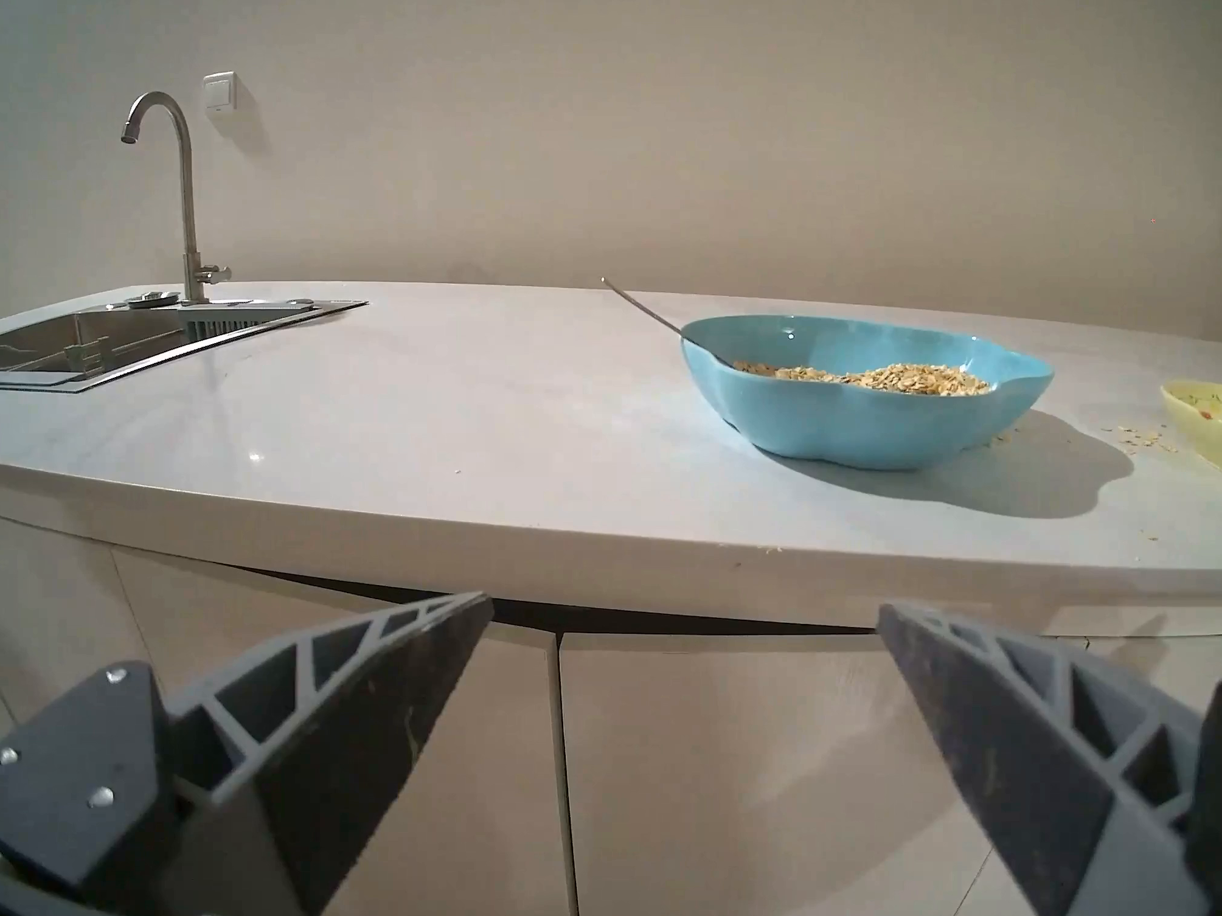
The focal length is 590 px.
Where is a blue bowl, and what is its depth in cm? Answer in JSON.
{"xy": [806, 419], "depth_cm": 28.9}
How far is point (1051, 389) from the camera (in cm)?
51.8
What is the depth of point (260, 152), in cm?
109.3
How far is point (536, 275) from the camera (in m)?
1.181
